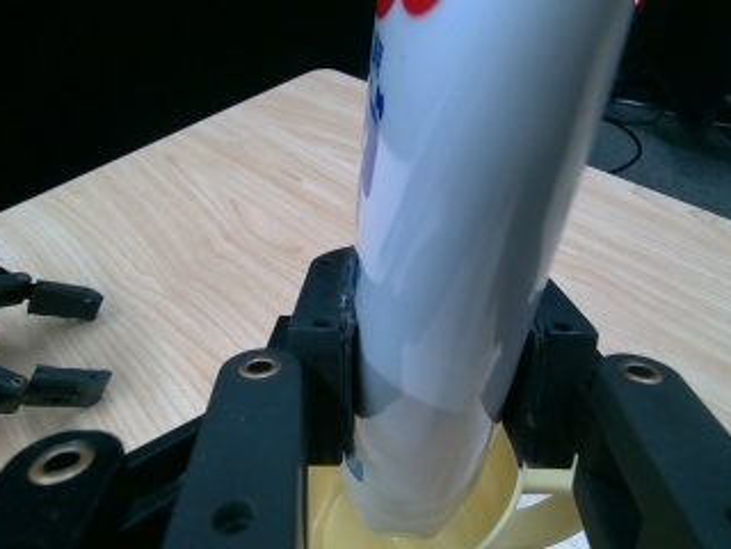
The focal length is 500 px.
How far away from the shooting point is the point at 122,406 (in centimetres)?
29.6

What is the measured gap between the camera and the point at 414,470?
8.6cm

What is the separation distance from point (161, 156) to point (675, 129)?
1680 millimetres

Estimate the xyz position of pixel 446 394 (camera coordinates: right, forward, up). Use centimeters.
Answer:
(1.2, 7.4, -1.8)

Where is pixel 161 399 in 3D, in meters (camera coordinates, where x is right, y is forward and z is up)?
(-0.121, 0.297, -0.074)

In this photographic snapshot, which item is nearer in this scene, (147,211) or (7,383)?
(7,383)

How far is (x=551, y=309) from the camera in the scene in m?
0.081

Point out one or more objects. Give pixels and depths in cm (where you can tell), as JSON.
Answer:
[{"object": "cup", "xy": [492, 504]}, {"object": "tube", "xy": [469, 229], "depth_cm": 5.6}]

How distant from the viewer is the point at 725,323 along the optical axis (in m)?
0.297

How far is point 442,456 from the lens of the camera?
8.3cm

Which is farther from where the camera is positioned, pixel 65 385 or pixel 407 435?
pixel 65 385

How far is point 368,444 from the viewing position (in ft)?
0.283

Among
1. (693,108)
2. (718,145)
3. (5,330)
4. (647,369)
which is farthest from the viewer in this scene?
(718,145)

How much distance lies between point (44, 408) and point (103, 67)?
2.048ft

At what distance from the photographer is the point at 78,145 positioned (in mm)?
762

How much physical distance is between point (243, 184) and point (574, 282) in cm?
28.9

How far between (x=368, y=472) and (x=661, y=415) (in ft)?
0.167

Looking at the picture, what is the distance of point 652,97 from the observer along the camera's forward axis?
165.6 centimetres
